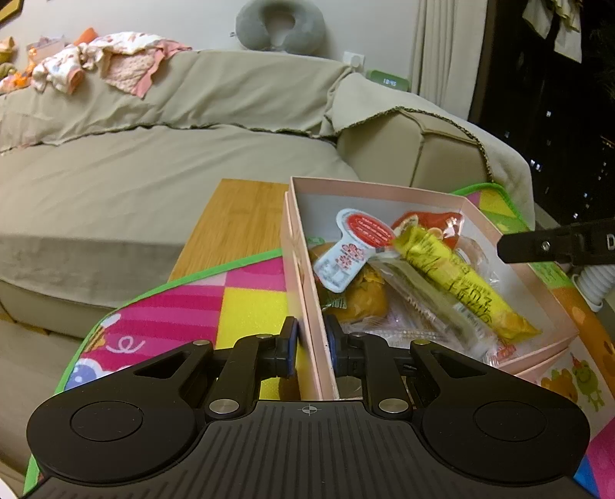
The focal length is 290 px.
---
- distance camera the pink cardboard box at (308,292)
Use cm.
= 13.0
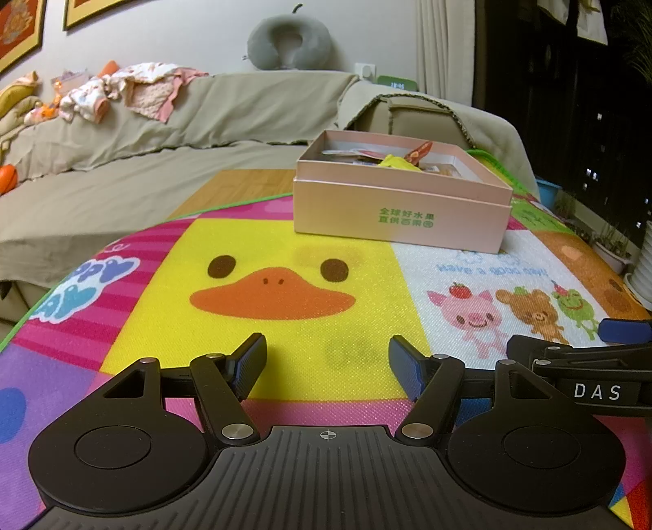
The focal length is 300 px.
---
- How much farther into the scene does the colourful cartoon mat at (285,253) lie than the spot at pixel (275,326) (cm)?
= 6.3
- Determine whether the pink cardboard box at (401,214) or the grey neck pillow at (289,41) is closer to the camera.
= pink cardboard box
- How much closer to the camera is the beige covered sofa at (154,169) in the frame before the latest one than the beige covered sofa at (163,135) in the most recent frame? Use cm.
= 36.4
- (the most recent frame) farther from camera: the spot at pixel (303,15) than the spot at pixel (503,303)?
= Yes
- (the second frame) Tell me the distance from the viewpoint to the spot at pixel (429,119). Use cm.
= 44.1
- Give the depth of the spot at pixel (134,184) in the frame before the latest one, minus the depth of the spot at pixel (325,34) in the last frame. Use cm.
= -47.4
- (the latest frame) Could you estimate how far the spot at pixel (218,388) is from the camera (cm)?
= 7.3
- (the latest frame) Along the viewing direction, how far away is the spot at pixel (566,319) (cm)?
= 18.2
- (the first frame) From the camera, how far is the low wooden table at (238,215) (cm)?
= 29.7
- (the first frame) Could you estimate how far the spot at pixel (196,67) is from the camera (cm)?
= 70.9
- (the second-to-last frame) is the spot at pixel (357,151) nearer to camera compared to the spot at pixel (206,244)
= No
